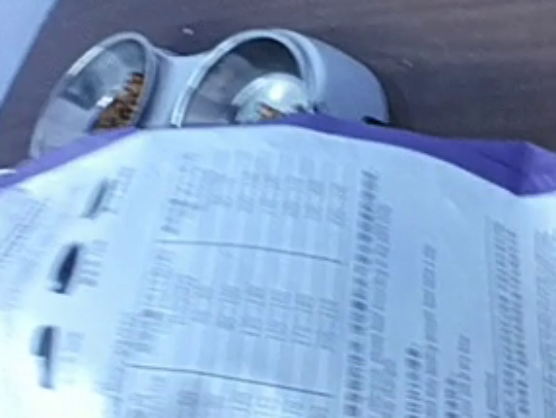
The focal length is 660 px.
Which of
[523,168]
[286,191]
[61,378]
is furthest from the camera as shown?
[523,168]

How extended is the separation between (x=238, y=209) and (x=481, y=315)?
0.08m

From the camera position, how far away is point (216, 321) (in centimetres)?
17.2

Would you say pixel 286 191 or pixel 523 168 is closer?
pixel 286 191

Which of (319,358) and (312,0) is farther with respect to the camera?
(312,0)

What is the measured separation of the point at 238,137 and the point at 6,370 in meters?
0.10

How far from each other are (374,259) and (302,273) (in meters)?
0.02

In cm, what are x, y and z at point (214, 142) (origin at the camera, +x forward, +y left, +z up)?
(21.0, 2.0, 2.1)

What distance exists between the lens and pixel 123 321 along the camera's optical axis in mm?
173

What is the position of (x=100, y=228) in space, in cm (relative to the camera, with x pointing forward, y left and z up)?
(19.4, 5.4, -0.6)

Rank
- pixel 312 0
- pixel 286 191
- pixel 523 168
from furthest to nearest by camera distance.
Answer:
pixel 312 0 > pixel 523 168 > pixel 286 191

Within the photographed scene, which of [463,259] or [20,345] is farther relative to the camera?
[463,259]

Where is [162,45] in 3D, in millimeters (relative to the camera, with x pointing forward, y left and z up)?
(603, 112, 151)

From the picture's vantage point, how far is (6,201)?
23.2cm

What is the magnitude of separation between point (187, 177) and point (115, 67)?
364 mm

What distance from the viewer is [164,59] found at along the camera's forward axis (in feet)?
1.56

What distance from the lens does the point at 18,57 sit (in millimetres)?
886

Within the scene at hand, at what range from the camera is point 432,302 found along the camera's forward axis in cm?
18.7

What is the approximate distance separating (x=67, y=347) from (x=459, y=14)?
324 millimetres

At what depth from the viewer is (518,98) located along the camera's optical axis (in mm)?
341

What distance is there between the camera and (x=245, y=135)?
21.2 cm

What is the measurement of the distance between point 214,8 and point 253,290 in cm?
45.0

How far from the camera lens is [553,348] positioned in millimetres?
190
